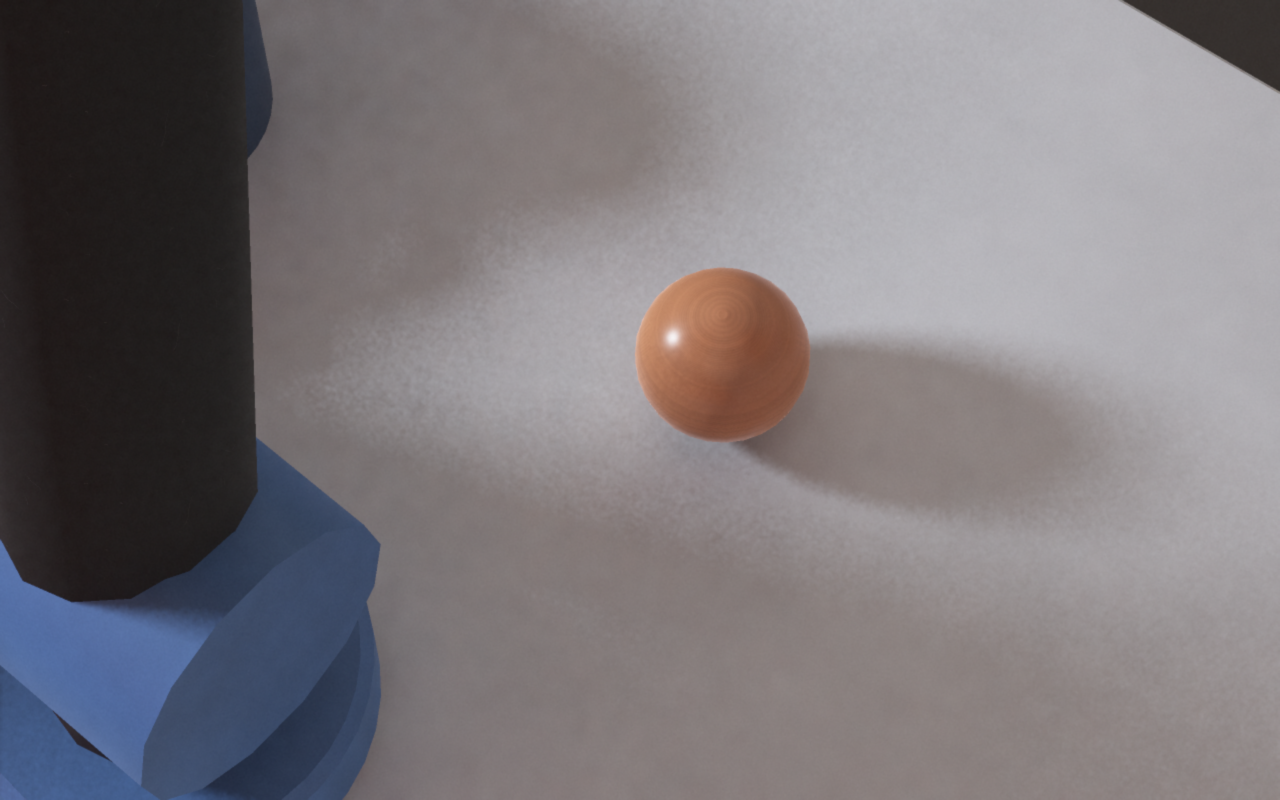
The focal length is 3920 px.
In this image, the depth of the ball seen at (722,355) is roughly 124.1cm.
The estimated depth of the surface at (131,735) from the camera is 109.8cm.
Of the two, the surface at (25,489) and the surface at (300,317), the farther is the surface at (300,317).
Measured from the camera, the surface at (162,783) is 112.7cm away.
